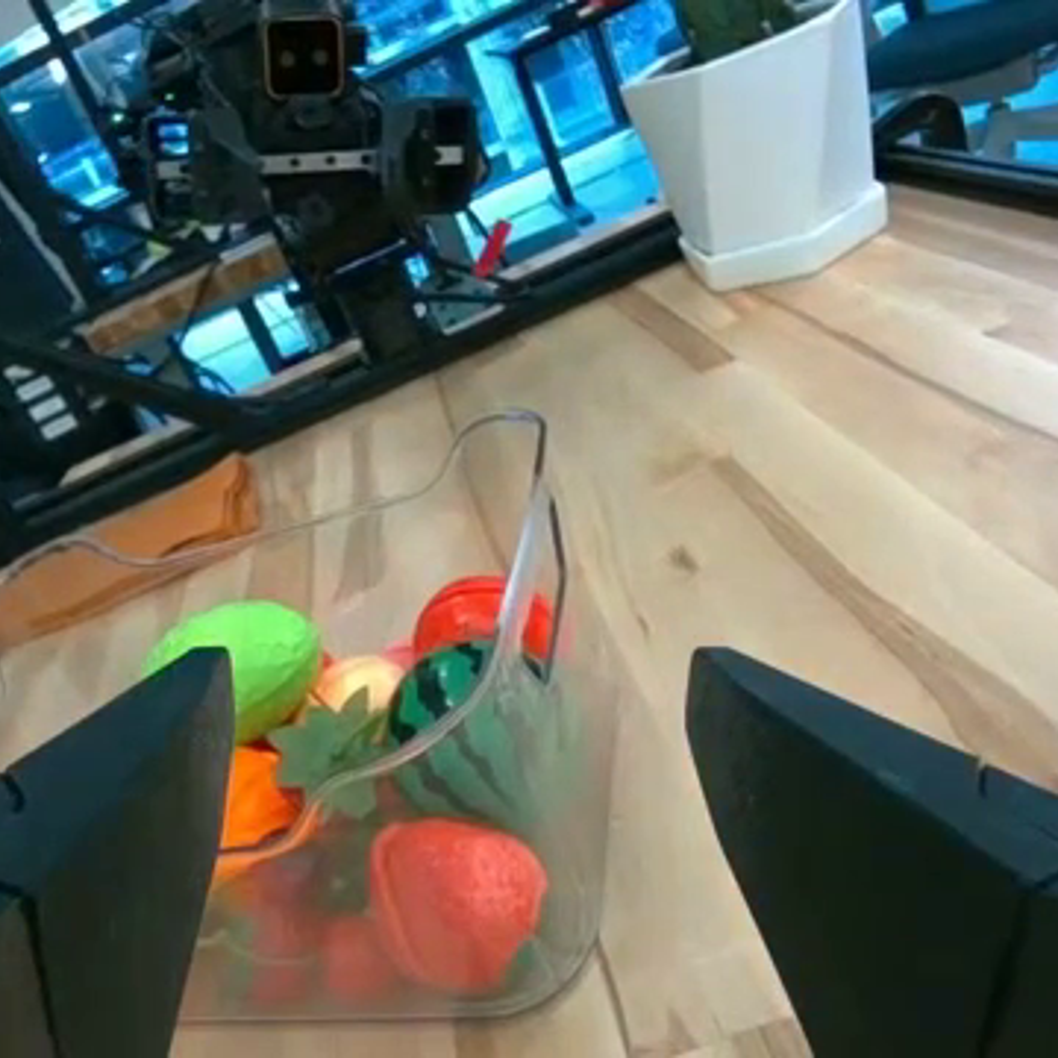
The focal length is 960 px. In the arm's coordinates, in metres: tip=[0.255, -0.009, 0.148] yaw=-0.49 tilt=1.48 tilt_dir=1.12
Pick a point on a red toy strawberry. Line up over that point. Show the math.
Red toy strawberry: pixel (462, 883)
Spot straight below the gripper: below the image
Gap right in the image ≈ -0.047 m
Gap up in the image ≈ 0.097 m
Image right, in the arm's axes = (cos(yaw), sin(yaw)) = (cos(-0.49), sin(-0.49)) = (0.882, -0.471)
Image up, in the arm's axes = (-sin(yaw), cos(yaw)) = (0.471, 0.882)
Move = gap right × image right + gap up × image up = -0.047 × (0.882, -0.471) + 0.097 × (0.471, 0.882) = (0.004, 0.108) m
New position = tip + move = (0.255, -0.009) + (0.004, 0.108) = (0.259, 0.099) m
Length of the move = √(0.004² + 0.108²) = 0.108 m
Lined up to begin with (within 0.02 m)? 0.108 ≥ 0.02, so no
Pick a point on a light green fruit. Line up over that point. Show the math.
Light green fruit: pixel (265, 633)
Spot straight below the gripper: below the image
Gap right in the image ≈ -0.096 m
Gap up in the image ≈ 0.186 m
Image right, in the arm's axes = (cos(yaw), sin(yaw)) = (cos(-0.49), sin(-0.49)) = (0.882, -0.471)
Image up, in the arm's axes = (-sin(yaw), cos(yaw)) = (0.471, 0.882)
Move = gap right × image right + gap up × image up = -0.096 × (0.882, -0.471) + 0.186 × (0.471, 0.882) = (0.003, 0.209) m
New position = tip + move = (0.255, -0.009) + (0.003, 0.209) = (0.258, 0.200) m
Length of the move = √(0.003² + 0.209²) = 0.209 m
Lined up to begin with (within 0.02 m)? 0.209 ≥ 0.02, so no
